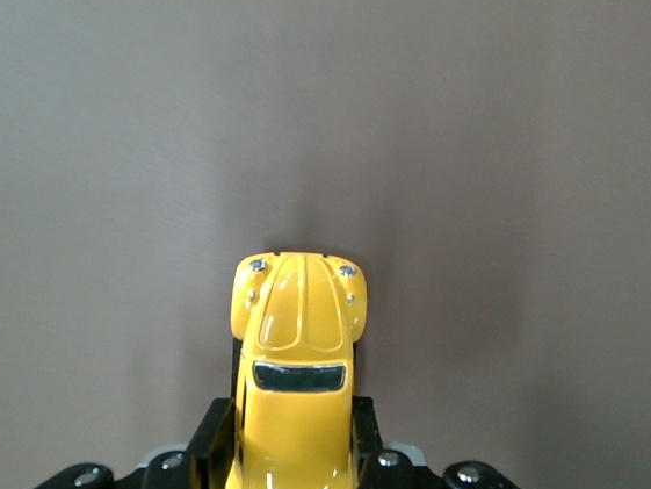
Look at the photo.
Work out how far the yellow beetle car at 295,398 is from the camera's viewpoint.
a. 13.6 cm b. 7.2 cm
a
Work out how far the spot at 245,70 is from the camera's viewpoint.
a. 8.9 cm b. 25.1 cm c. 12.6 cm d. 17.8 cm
d
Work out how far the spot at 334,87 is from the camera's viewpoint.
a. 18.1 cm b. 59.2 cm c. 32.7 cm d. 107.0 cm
a
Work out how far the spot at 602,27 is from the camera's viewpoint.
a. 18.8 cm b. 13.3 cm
a
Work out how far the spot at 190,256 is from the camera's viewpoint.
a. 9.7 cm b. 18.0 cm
b
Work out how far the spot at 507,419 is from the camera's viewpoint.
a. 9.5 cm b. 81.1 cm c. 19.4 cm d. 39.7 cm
c
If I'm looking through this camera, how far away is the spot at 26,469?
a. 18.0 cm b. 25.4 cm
a
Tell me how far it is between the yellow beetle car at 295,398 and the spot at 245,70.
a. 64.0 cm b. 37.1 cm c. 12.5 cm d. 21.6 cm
c
